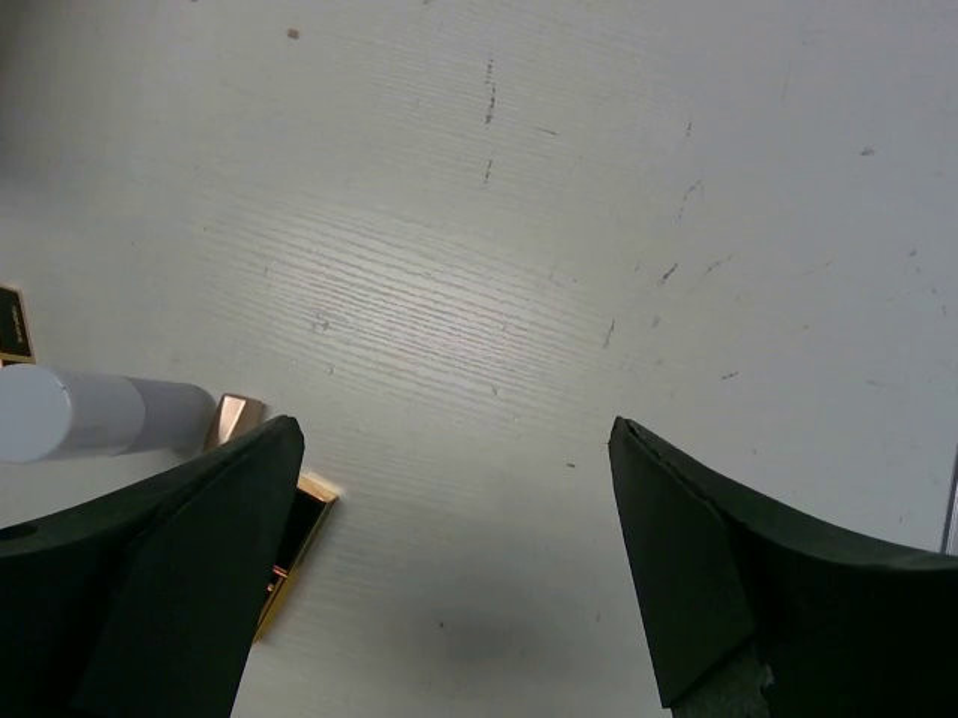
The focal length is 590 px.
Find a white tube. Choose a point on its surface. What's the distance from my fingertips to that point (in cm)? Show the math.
Where the fingertips would meet: pixel (454, 433), depth ≈ 14.9 cm
White tube: pixel (57, 415), depth ≈ 17.2 cm
Ahead = object depth - fingertip depth = 17.2 - 14.9 = 2.3 cm
Right of the fingertips ≈ -11.9 cm
Down from the fingertips ≈ -0.3 cm
Straight-line distance = sqrt(ahead^2 + right^2 + down^2) = sqrt(2.3^2 + (-11.9)^2 + (-0.3)^2) = 12.1 cm
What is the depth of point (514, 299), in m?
0.30
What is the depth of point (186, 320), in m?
0.29
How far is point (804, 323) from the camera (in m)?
0.30
